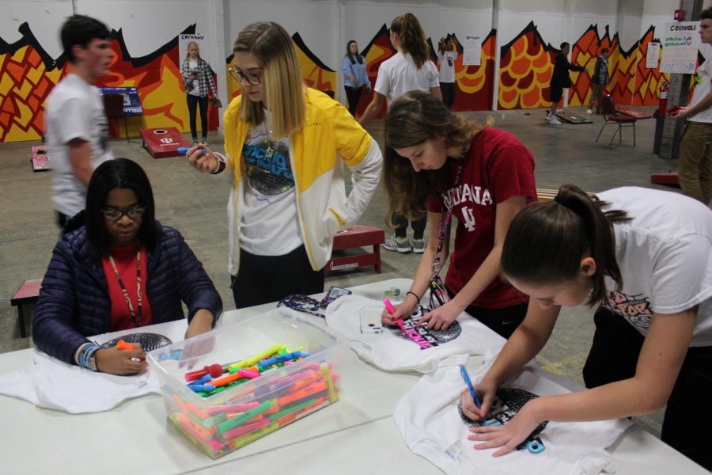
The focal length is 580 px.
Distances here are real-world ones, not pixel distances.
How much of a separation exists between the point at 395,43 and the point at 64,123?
275cm

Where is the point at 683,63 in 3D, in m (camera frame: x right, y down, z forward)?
(3.75, -1.99, 6.63)

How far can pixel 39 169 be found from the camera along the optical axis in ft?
22.7

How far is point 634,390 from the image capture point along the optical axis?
117 centimetres

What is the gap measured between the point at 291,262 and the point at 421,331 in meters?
0.59

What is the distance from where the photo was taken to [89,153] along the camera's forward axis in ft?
7.60

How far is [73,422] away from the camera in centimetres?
138

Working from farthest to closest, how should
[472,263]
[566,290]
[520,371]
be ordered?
1. [472,263]
2. [520,371]
3. [566,290]

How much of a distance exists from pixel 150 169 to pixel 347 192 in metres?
2.74

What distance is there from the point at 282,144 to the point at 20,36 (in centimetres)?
814

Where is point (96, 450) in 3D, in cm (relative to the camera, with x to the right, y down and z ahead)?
(-57, 47, 127)

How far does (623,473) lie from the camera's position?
1.19 meters

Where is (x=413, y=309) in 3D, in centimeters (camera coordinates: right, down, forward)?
(18, 23, 186)

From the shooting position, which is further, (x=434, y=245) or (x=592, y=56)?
(x=592, y=56)

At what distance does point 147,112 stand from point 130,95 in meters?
0.45

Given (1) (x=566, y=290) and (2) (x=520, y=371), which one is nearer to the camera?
(1) (x=566, y=290)

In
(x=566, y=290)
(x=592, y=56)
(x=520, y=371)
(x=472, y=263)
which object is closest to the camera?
(x=566, y=290)

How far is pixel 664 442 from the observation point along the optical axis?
139 cm

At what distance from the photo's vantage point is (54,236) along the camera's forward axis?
474 cm

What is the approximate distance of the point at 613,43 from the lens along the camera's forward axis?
13.7m

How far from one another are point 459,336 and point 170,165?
20.8 ft

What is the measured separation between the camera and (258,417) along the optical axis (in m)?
1.30

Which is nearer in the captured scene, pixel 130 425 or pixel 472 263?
pixel 130 425
